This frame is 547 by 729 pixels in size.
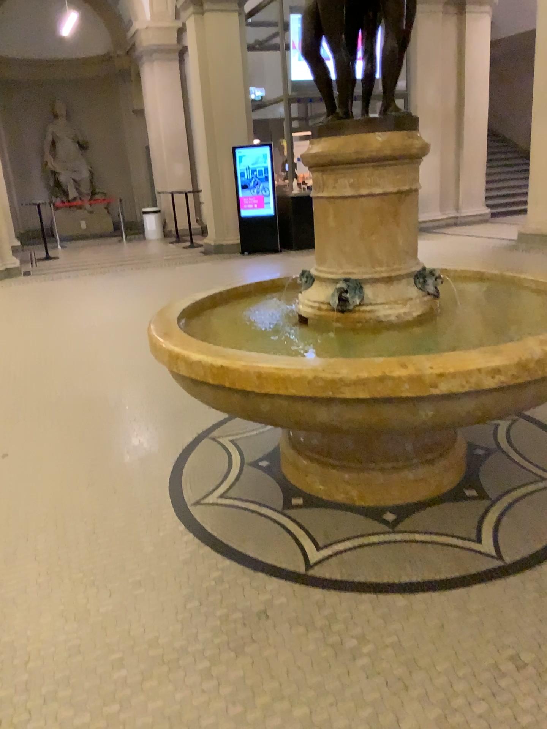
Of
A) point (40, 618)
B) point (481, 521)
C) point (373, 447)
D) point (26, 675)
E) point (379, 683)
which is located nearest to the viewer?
point (379, 683)

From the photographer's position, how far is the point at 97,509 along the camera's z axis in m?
2.71

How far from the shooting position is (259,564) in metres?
2.24

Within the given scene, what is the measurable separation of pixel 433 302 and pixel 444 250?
1591mm

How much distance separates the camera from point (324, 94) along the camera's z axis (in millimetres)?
2477

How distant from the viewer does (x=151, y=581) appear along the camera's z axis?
2.19 m

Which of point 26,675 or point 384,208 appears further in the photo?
point 384,208

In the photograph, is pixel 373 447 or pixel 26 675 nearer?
pixel 26 675

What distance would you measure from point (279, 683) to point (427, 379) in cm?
98

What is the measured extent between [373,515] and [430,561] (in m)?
0.35

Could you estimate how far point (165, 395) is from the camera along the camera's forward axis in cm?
399

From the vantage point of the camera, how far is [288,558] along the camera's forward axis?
2.26 meters

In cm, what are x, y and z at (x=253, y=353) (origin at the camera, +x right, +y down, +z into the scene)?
(-7, -1, 210)

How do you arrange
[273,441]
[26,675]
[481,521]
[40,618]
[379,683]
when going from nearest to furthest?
[379,683], [26,675], [40,618], [481,521], [273,441]

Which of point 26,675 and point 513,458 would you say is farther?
point 513,458

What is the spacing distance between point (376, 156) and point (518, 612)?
1693 millimetres

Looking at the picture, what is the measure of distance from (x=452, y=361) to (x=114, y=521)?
5.29 feet

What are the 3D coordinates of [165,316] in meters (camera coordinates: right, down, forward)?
(-0.47, -0.18, 2.68)

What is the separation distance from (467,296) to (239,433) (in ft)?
4.47

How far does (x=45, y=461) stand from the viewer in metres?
3.24

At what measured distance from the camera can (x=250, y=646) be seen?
6.08 ft

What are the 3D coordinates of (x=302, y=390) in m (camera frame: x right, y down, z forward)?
(0.09, 0.11, 1.91)

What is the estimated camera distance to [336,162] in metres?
2.38
